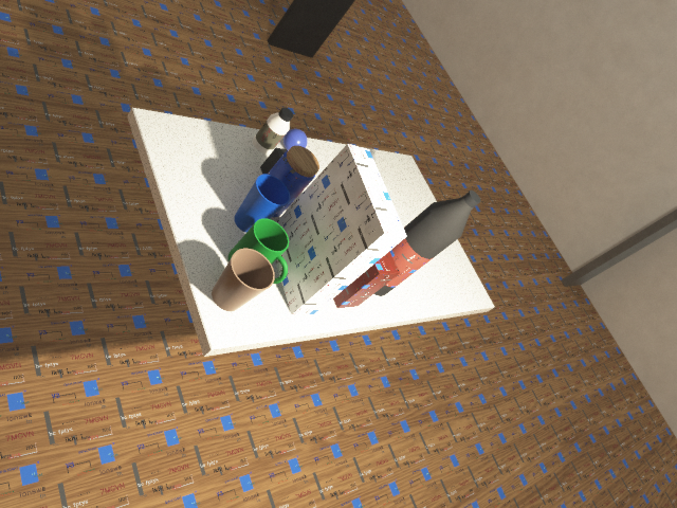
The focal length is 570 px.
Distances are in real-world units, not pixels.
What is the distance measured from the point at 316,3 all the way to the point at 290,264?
2059 millimetres

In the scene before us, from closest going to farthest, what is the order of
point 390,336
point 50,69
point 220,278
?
1. point 220,278
2. point 50,69
3. point 390,336

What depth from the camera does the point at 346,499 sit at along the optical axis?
1653 millimetres

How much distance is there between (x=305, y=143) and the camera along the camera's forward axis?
1.322 metres

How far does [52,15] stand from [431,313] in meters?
1.734

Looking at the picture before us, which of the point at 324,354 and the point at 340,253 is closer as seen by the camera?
the point at 340,253

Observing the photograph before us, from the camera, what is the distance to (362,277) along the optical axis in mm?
1094

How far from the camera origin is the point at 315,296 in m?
1.023

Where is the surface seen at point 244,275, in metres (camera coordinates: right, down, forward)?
(-0.164, 0.038, 0.991)

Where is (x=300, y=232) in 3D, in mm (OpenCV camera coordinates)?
(-70, -40, 1057)

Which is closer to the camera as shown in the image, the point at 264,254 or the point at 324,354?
the point at 264,254

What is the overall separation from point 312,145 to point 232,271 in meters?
0.606

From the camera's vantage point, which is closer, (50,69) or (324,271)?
(324,271)

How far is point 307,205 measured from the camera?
1.048 meters

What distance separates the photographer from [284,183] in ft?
3.615

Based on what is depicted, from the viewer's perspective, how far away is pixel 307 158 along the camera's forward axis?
110.6cm

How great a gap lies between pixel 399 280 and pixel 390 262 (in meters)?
0.119

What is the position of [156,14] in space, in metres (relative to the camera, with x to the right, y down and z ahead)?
(-0.776, -1.019, 2.406)

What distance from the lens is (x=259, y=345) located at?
998 millimetres

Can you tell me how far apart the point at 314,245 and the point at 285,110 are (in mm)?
366

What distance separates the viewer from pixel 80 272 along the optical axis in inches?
60.65

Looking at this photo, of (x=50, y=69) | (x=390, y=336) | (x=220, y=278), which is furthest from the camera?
(x=390, y=336)

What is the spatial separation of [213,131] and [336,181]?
377mm
